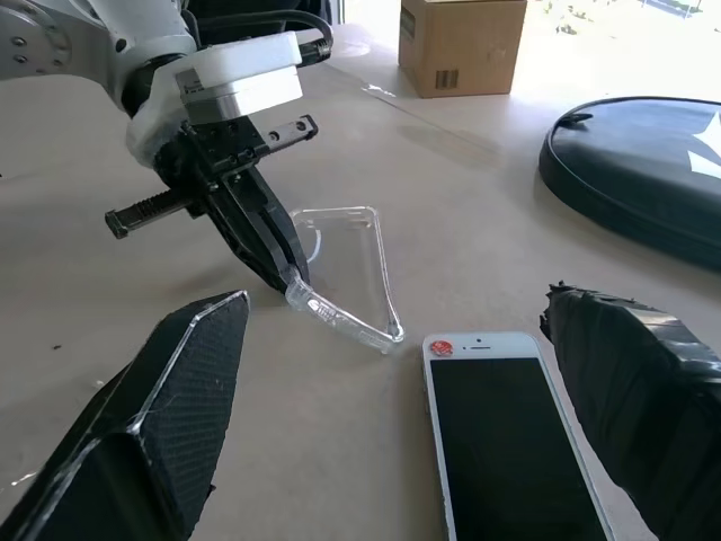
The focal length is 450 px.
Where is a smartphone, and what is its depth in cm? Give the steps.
Location: (514, 440)
Edges: (435, 450), (571, 430)
Apparent span = √((571 - 435)² + (450 - 430)²) = 137 px
True span ≈ 5.8 cm
Distance from the camera = focal length · true span / apparent span = 450 · 5.8 / 137 = 19.1 cm
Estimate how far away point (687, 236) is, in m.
0.26
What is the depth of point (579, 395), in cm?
8.5
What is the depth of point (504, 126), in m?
0.42
